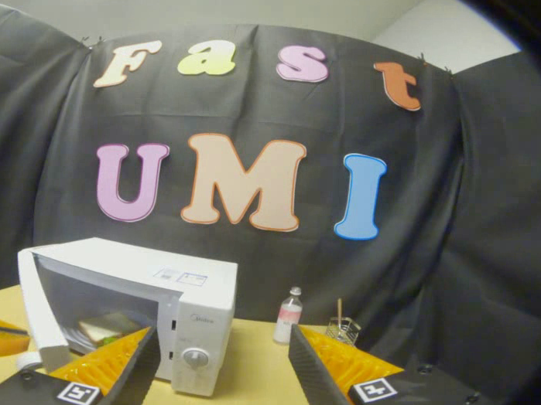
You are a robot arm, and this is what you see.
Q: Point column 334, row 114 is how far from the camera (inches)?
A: 31.9 inches or so.
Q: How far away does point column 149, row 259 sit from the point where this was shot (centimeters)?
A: It's about 49.3 centimeters away.
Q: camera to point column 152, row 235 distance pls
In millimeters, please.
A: That's 737 millimeters.
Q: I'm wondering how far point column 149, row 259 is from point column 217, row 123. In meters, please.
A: Around 0.545 meters, point to point.
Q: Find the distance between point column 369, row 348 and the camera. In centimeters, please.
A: The depth is 76.9 centimeters.
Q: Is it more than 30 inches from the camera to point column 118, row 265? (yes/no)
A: no
